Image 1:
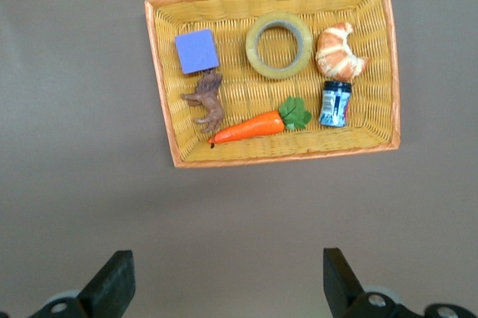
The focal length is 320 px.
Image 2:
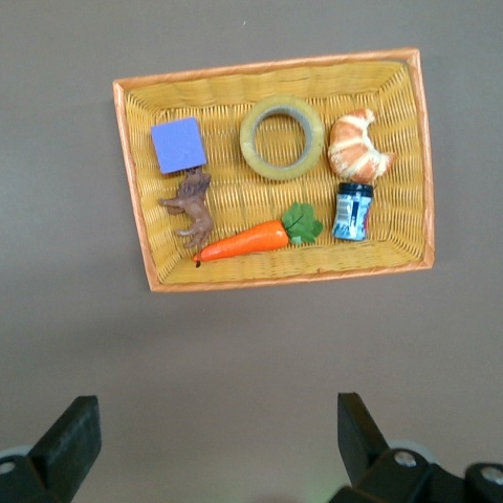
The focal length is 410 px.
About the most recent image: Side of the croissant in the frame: right.
